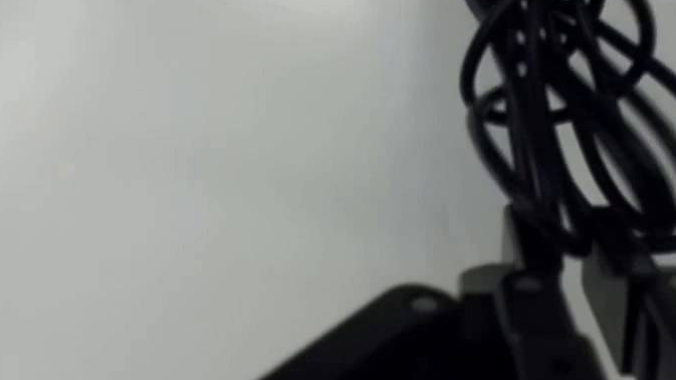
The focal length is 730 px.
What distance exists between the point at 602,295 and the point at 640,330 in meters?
0.024

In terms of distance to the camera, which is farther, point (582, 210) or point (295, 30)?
point (295, 30)

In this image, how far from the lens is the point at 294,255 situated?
0.902 feet

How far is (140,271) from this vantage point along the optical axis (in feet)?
0.930

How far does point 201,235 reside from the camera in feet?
0.913

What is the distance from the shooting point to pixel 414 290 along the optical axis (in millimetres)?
122

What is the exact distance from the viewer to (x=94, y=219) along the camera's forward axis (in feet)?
0.927

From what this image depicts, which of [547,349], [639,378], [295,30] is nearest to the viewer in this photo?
[547,349]

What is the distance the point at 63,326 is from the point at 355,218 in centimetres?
11.7

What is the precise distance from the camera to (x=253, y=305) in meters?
0.280

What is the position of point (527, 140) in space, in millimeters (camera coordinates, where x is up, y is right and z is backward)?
(11, 44, -165)

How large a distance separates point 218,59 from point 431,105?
0.078 m

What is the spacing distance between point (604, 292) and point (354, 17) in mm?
147

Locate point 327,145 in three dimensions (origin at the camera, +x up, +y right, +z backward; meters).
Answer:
(0.016, -0.004, -0.267)

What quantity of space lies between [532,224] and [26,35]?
204mm

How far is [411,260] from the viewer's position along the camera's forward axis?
26.9 cm

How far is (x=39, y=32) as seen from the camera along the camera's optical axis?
0.275m

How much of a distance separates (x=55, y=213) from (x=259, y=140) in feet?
0.263

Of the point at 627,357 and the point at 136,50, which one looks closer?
the point at 627,357

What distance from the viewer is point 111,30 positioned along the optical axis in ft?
0.890

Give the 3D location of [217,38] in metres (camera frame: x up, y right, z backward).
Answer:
(0.054, -0.042, -0.267)

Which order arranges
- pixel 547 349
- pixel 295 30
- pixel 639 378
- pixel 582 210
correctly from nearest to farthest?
pixel 547 349 < pixel 639 378 < pixel 582 210 < pixel 295 30
